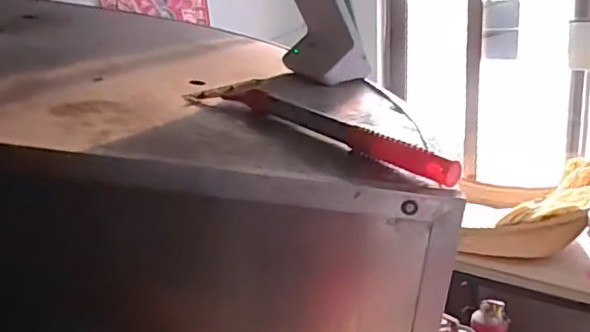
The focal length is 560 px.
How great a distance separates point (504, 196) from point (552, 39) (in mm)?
663

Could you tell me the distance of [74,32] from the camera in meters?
1.093

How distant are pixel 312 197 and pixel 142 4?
1584mm

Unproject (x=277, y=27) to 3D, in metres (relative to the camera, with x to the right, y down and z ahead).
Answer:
(-0.076, -0.613, 2.483)

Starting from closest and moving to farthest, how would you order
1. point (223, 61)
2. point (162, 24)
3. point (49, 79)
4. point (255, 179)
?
point (255, 179)
point (49, 79)
point (223, 61)
point (162, 24)

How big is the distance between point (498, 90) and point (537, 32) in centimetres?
26.5

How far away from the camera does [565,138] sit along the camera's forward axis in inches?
85.08

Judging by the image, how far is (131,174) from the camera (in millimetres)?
486

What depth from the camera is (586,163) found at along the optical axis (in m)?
1.897

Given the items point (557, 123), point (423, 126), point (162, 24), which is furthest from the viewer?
point (423, 126)

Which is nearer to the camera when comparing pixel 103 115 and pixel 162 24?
pixel 103 115

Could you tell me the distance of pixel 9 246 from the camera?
59.5 cm

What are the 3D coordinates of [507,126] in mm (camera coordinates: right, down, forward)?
(871, -164, 2212)

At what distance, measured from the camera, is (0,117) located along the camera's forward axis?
0.554 metres

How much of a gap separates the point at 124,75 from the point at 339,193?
38.9 centimetres

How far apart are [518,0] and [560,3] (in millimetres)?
151

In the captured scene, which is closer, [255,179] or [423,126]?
[255,179]

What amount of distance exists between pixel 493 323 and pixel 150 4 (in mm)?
1664

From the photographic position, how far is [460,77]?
89.15 inches

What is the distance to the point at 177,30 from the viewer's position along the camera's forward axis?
123.4 centimetres

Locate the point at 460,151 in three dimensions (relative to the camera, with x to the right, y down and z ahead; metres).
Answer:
(0.703, -0.063, 2.321)

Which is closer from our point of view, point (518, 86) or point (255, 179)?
point (255, 179)

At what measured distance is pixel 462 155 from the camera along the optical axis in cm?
231.7
